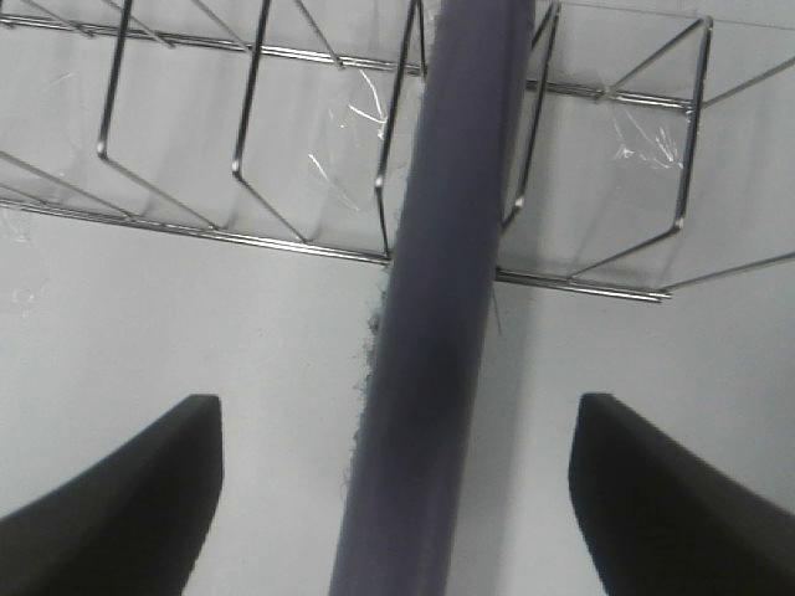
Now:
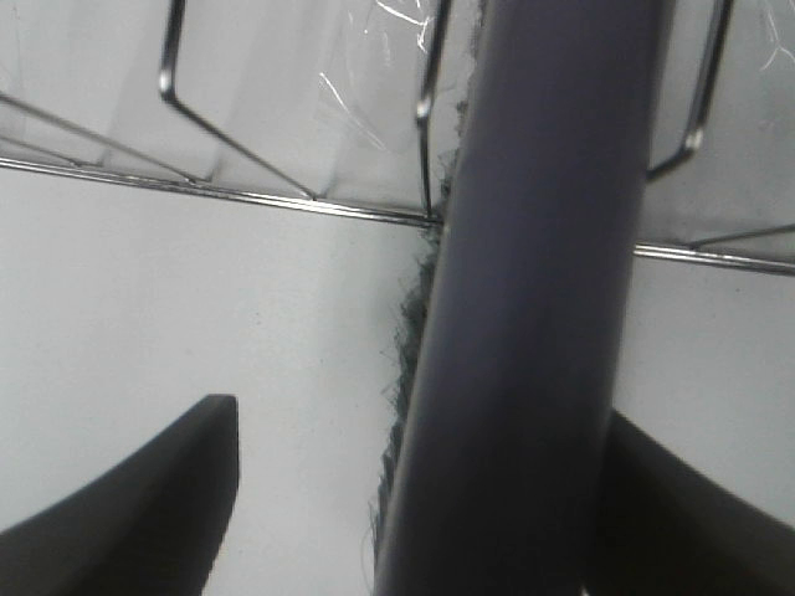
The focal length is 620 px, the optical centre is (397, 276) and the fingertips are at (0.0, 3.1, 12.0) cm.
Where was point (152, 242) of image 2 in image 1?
[181, 274]
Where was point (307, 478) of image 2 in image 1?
[296, 455]
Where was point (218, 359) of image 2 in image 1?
[228, 363]
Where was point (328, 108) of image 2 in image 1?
[315, 179]
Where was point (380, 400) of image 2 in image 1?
[352, 393]
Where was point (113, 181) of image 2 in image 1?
[154, 228]
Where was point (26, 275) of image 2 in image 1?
[82, 299]
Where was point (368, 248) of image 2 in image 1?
[343, 280]
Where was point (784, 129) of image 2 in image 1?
[625, 194]
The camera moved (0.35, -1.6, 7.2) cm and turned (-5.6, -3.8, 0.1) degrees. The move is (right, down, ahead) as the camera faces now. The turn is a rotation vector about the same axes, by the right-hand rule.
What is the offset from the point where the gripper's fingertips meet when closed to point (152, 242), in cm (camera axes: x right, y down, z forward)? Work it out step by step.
Match in image 1: (181, 274)
Lens distortion: small
Corrected for the turn = (181, 274) rotated by (5.6, 3.8, -0.1) degrees = (225, 214)
Parallax in x = 225 - 152 = 73 px
Pixels from centre = 225 - 397 = -172 px
Depth = (focal length · move right - pixels from centre · move ahead) / parallax = (620 · 0.35 - (-172) · 7.2) / 73 = (217 - (-1238.4)) / 73 = 1455.4 / 73 = 19.9 cm
Right of the camera = (x - centre x) · depth / focal length = (152 - 397) · 19.9 / 620 = -7.9 cm
Down from the camera = (y - centre y) · depth / focal length = (242 - 276) · 19.9 / 620 = -1.1 cm
Offset = (right, down, depth) - fingertips = (-7.9, -1.1, 19.9) - (0.0, 3.1, 12.0) = (-7.9, -4.2, 7.9) cm
Between the fingers? no
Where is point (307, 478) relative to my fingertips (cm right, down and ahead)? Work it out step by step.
Match in image 1: (296, 455)
Lens distortion: small
Corrected for the turn = (296, 455) rotated by (5.6, 3.8, -0.1) degrees = (340, 390)
Parallax in y = 390 - 478 = -88 px
Pixels from centre = 390 - 276 = 114 px
Depth = (focal length · move down - pixels from centre · move ahead) / parallax = (620 · (-1.6) - 114 · 7.2) / (-88) = (-992 - 820.8) / (-88) = -1812.8 / (-88) = 20.6 cm
Right of the camera = (x - centre x) · depth / focal length = (307 - 397) · 20.6 / 620 = -3.0 cm
Down from the camera = (y - centre y) · depth / focal length = (478 - 276) · 20.6 / 620 = 6.7 cm
Offset = (right, down, depth) - fingertips = (-3.0, 6.7, 20.6) - (0.0, 3.1, 12.0) = (-3.0, 3.6, 8.6) cm
Between the fingers? no
